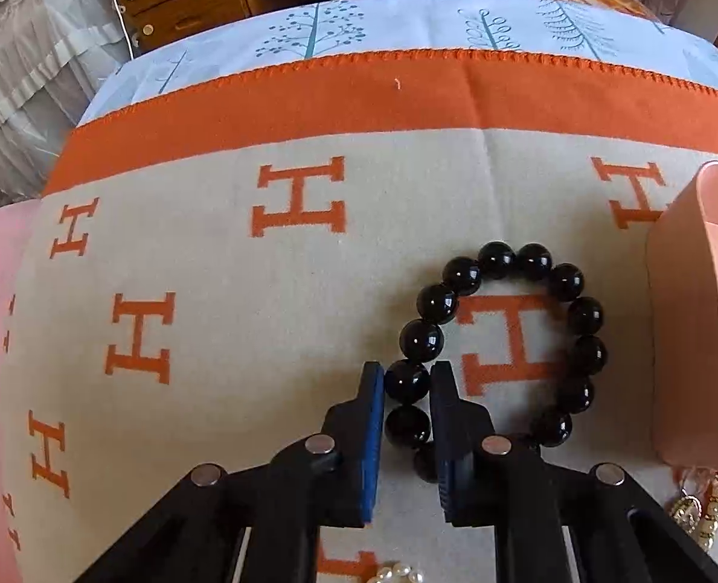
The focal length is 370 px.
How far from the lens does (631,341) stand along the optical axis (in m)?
0.125

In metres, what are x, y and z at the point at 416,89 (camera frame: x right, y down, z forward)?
(0.031, -0.117, 0.189)

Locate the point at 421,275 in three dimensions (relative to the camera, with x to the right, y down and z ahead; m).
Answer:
(0.026, -0.007, 0.150)

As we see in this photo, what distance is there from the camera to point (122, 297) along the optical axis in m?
0.172

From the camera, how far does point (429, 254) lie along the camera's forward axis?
0.153 meters

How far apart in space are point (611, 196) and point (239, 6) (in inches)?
35.94

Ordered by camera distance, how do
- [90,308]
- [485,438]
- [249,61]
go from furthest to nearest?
[249,61] → [90,308] → [485,438]

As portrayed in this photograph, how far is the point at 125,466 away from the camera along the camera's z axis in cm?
14.1

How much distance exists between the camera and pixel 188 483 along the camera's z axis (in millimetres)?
68

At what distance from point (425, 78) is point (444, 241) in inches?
4.39

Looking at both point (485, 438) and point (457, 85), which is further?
point (457, 85)

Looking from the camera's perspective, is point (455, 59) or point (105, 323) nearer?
point (105, 323)

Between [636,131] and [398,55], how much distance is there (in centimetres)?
15.7

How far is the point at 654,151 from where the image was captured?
15.3 cm

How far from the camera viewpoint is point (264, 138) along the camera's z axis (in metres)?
0.192

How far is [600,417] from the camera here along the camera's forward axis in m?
0.118

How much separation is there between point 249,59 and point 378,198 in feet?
0.569

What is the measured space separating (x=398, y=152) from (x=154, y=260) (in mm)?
138

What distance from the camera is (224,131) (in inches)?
7.92

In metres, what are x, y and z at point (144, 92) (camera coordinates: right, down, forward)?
(-0.189, -0.165, 0.244)

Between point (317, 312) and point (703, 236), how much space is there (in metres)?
0.156

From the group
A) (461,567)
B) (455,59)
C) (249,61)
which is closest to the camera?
(461,567)

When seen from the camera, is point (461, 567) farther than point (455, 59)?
No
